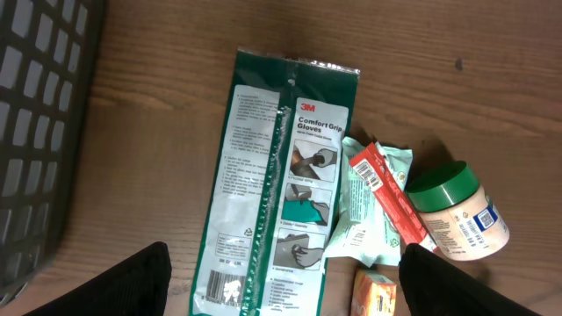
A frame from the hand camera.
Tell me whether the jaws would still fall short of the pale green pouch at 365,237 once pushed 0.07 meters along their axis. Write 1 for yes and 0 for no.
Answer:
1
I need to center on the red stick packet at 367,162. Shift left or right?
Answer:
right
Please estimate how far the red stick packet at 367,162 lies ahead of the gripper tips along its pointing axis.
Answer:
about 0.184 meters
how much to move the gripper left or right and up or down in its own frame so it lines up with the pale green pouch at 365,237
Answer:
0.083 meters right; 0.125 meters down
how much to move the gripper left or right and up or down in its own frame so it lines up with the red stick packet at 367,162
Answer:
0.084 meters right; 0.057 meters down
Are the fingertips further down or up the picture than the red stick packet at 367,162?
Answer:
down
